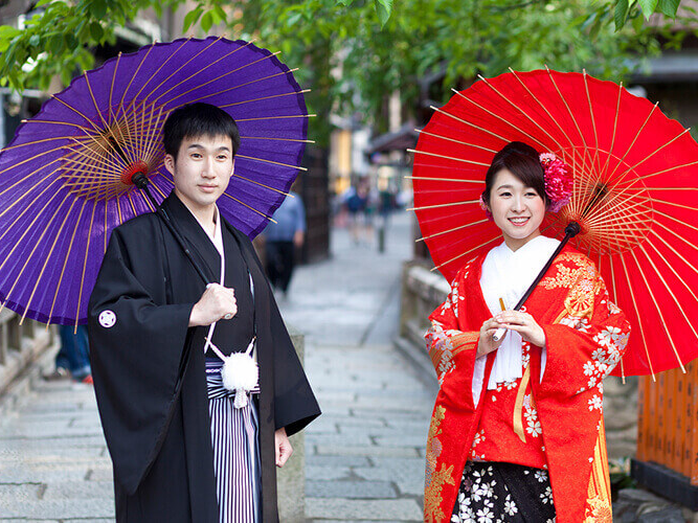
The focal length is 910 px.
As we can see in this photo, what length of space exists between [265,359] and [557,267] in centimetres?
95

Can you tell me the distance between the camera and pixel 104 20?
3778mm

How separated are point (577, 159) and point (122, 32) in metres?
9.03

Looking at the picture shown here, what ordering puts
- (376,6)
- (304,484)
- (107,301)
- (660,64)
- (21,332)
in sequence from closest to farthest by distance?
(107,301) < (376,6) < (304,484) < (21,332) < (660,64)

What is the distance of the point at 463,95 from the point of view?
9.69 ft

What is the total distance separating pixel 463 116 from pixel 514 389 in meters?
0.91

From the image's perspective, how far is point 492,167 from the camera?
289 centimetres

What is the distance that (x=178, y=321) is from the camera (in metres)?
2.49

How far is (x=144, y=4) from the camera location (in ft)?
14.7

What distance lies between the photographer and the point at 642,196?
2882mm

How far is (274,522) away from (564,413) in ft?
3.13

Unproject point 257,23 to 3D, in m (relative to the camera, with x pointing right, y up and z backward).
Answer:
(-1.01, 2.63, -10.08)

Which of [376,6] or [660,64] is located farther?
[660,64]

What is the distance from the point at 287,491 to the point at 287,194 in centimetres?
168

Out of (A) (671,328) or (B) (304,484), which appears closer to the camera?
(A) (671,328)

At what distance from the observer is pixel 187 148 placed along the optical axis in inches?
105

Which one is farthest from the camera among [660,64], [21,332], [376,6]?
[660,64]

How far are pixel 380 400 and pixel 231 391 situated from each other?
463cm

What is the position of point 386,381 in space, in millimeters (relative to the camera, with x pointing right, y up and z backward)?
(332, -1054, -7986)

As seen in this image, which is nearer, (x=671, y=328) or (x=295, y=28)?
(x=671, y=328)

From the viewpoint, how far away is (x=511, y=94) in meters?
2.87

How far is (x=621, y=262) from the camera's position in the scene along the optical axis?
118 inches

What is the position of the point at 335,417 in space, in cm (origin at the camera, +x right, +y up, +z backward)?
(-10, -113, -657)
